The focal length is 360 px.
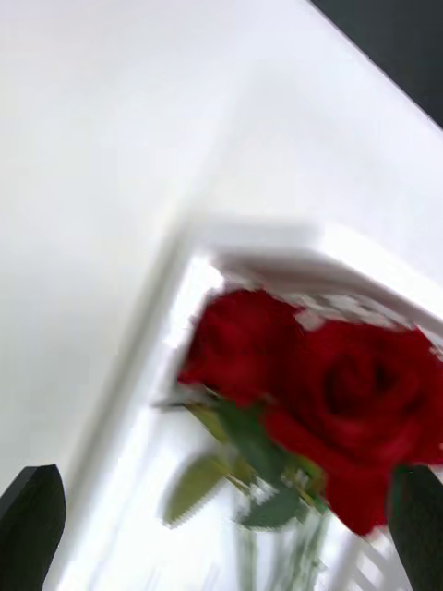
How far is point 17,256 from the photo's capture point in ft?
0.710

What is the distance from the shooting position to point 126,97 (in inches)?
9.00

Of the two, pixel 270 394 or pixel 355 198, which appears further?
pixel 355 198

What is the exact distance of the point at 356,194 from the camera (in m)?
0.298

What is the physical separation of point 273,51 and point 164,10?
0.263 feet

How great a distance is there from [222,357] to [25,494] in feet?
0.414

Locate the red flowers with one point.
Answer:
(323, 388)

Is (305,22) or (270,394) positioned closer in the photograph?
(270,394)

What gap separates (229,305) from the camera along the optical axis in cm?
21.6

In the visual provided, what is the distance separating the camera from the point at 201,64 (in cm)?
24.3

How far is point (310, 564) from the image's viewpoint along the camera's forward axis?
1.000 feet

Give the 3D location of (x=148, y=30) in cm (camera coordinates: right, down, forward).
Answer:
(-4.4, -17.0, 22.9)

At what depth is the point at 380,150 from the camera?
30.2 centimetres

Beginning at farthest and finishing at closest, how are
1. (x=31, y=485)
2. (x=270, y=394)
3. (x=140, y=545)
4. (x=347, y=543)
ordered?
(x=347, y=543)
(x=140, y=545)
(x=270, y=394)
(x=31, y=485)

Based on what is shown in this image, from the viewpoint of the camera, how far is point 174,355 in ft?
0.705

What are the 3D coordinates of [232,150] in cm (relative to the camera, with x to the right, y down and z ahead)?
(1.1, -10.4, 25.7)

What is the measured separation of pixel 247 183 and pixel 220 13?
0.114 meters

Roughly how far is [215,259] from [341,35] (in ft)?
0.703
